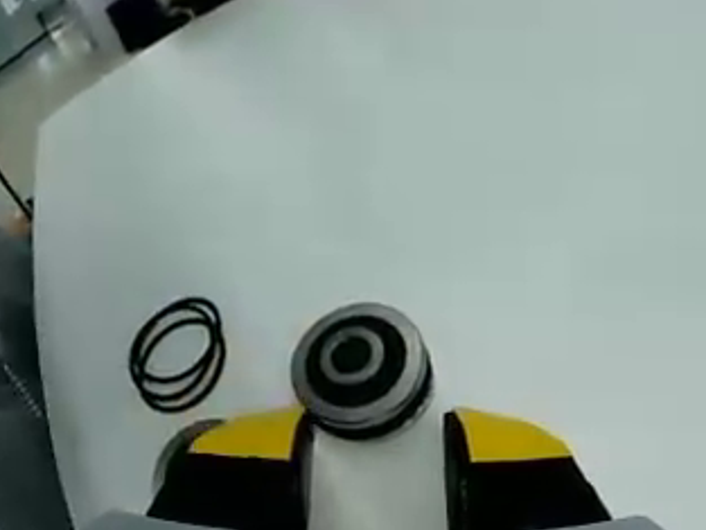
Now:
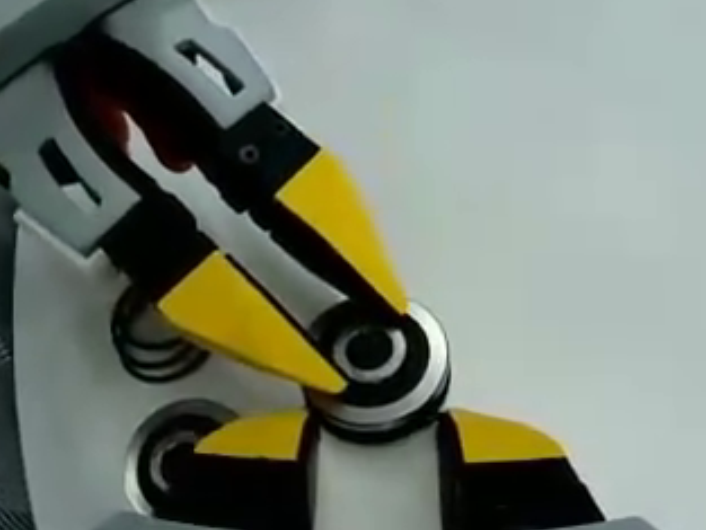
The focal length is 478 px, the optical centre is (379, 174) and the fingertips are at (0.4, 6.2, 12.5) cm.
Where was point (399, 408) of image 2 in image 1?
[383, 405]
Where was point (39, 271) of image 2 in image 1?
[57, 323]
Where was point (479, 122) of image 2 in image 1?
[449, 127]
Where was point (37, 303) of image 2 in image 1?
[58, 352]
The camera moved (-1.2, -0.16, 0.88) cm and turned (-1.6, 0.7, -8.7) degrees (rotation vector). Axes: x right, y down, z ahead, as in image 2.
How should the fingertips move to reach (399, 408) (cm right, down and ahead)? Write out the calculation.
Same point in image 1: (383, 405)
Lens distortion: too large to triangulate
Depth by eye: about 11.0 cm
Right of the camera: about 0.5 cm
Down from the camera: about 5.9 cm
From the fingertips = (right, down, depth) - fingertips = (0.5, 5.9, 11.0) - (0.4, 6.2, 12.5) = (0.1, -0.3, -1.5) cm
Between the fingers? yes
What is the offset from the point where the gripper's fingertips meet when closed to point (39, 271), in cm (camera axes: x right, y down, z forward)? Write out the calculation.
Same point in image 1: (57, 323)
Lens distortion: too large to triangulate
Depth by eye: about 18.6 cm
Right of the camera: about -16.6 cm
Down from the camera: about 4.7 cm
From the fingertips = (right, down, depth) - fingertips = (-16.6, 4.7, 18.6) - (0.4, 6.2, 12.5) = (-17.0, -1.5, 6.1) cm
Between the fingers? no
